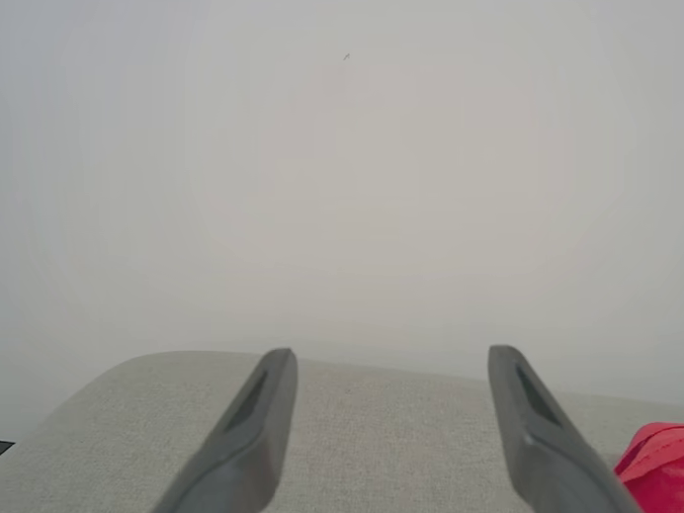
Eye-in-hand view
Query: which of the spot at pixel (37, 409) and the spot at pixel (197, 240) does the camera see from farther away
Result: The spot at pixel (37, 409)
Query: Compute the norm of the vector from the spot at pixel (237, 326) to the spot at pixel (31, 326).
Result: 317 mm
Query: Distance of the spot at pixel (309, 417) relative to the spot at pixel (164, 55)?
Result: 454 mm
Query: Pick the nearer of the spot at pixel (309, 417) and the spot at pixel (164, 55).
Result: The spot at pixel (309, 417)
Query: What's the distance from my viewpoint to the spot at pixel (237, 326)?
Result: 732 mm
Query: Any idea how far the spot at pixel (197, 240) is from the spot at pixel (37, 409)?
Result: 429 mm
